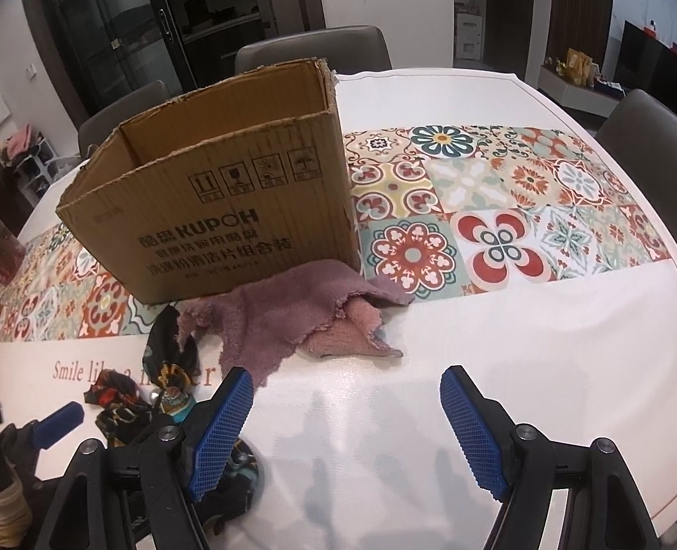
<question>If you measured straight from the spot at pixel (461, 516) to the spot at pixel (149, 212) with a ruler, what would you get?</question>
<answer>12.1 in</answer>
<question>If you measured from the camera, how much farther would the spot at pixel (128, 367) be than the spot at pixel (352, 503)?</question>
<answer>3.2 in</answer>
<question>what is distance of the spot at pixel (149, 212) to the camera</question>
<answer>7.3 in</answer>
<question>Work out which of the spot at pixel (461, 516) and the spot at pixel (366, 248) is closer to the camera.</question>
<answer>the spot at pixel (461, 516)</answer>
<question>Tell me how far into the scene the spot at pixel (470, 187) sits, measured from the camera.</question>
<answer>12.7 in</answer>
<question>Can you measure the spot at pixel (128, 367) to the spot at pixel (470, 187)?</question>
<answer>16.7 in</answer>
